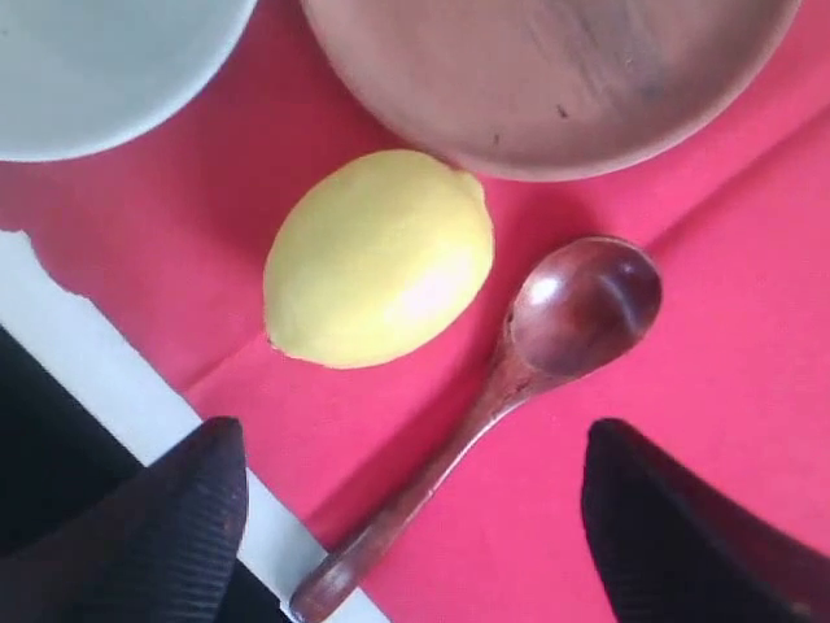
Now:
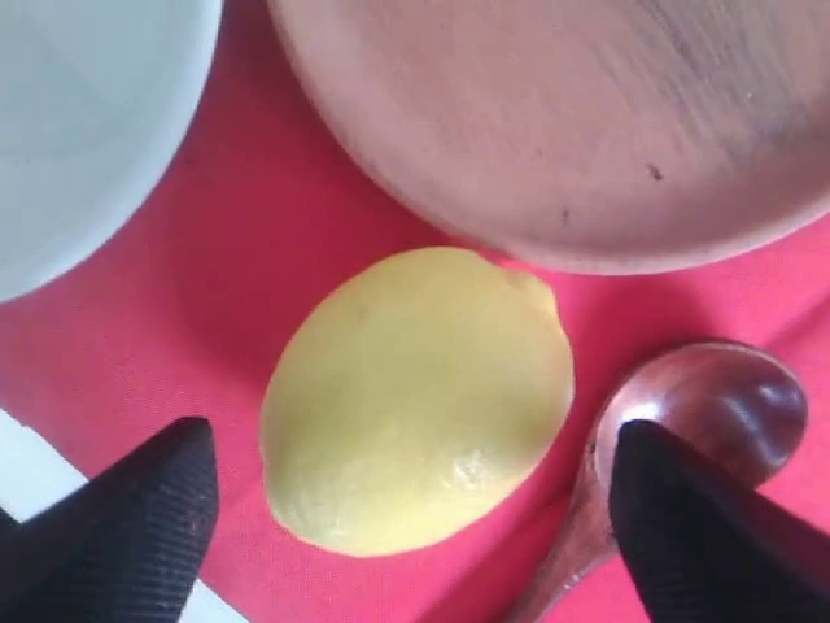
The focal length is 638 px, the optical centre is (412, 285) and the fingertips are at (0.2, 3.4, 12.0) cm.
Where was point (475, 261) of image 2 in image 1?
[428, 161]
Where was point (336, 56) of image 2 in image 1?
[337, 8]
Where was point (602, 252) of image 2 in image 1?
[520, 164]
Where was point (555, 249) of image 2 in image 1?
[487, 160]
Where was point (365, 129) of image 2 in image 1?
[355, 62]
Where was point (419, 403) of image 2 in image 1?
[381, 245]
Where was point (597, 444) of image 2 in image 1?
[513, 316]
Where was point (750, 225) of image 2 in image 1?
[625, 148]
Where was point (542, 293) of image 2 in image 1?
[475, 187]
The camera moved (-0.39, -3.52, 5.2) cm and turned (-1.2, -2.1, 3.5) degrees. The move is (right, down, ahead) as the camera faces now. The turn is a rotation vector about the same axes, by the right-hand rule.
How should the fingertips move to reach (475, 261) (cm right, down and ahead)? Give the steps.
In image 1: (428, 161)
Lens distortion: small
Corrected for the turn = (428, 161) rotated by (1.2, 2.1, -3.5) degrees = (443, 145)
Parallax in y = 145 − 261 = -116 px
Pixels from centre = 145 − 285 = -140 px
Depth = (focal length × move down − pixels from centre × move ahead) ÷ parallax = (638 × (-3.52) − (-140) × 5.2) ÷ (-116) = (-2245.76 − (-728)) ÷ (-116) = -1517.76 ÷ (-116) = 13.1 cm
Right of the camera = (x − centre x) × depth ÷ focal length = (475 − 412) × 13.1 ÷ 638 = 1.3 cm
Down from the camera = (y − centre y) × depth ÷ focal length = (261 − 285) × 13.1 ÷ 638 = -0.5 cm
Offset = (right, down, depth) − fingertips = (1.3, -0.5, 13.1) − (0.2, 3.4, 12.0) = (1.1, -3.9, 1.1) cm
Between the fingers? no
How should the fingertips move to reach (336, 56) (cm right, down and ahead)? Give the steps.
In image 1: (337, 8)
Lens distortion: small
Corrected for the turn = (337, 8) rotated by (1.2, 2.1, -3.5) degrees = (343, -2)
Parallax in y = -2 − 56 = -58 px
Pixels from centre = -2 − 285 = -287 px
Depth = (focal length × move down − pixels from centre × move ahead) ÷ parallax = (638 × (-3.52) − (-287) × 5.2) ÷ (-58) = (-2245.76 − (-1492.4)) ÷ (-58) = -753.36 ÷ (-58) = 13.0 cm
Right of the camera = (x − centre x) × depth ÷ focal length = (336 − 412) × 13.0 ÷ 638 = -1.5 cm
Down from the camera = (y − centre y) × depth ÷ focal length = (56 − 285) × 13.0 ÷ 638 = -4.7 cm
Offset = (right, down, depth) − fingertips = (-1.5, -4.7, 13.0) − (0.2, 3.4, 12.0) = (-1.7, -8.1, 1.0) cm
Between the fingers? no
